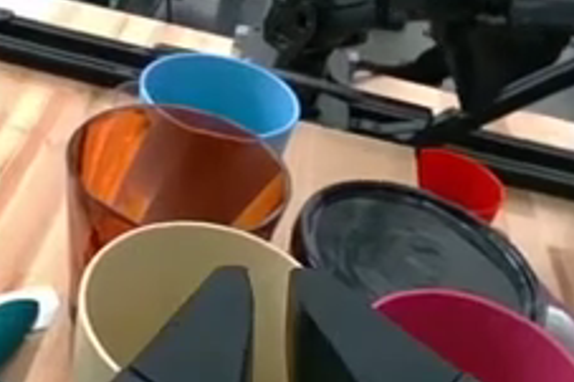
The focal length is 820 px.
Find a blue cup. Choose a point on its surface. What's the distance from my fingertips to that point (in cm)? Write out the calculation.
Where the fingertips would meet: pixel (281, 309), depth ~ 11.0 cm
Blue cup: pixel (218, 84), depth ~ 41.8 cm
Ahead = object depth - fingertip depth = 41.8 - 11.0 = 30.8 cm
Right of the fingertips ~ -0.3 cm
Down from the fingertips ~ -6.0 cm
Distance = sqrt(ahead**2 + right**2 + down**2) = sqrt(30.8**2 + (-0.3)**2 + (-6.0)**2) = 31.4 cm
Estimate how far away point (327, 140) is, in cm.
78.7
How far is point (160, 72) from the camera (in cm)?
40.5
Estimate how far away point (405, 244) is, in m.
0.325
